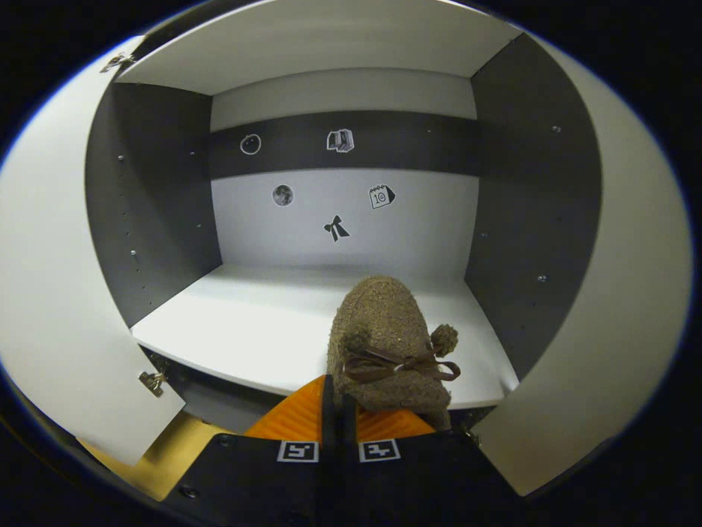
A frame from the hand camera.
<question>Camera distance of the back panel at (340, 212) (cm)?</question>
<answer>40.2 centimeters</answer>
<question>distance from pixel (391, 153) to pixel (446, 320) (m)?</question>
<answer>0.300 meters</answer>
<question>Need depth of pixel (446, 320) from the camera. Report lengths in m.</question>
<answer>0.287 meters</answer>
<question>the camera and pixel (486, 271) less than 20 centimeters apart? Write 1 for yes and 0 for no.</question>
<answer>0</answer>
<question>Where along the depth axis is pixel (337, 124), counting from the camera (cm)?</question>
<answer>34.0 centimeters</answer>
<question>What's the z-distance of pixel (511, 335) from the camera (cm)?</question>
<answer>21.4 centimeters</answer>
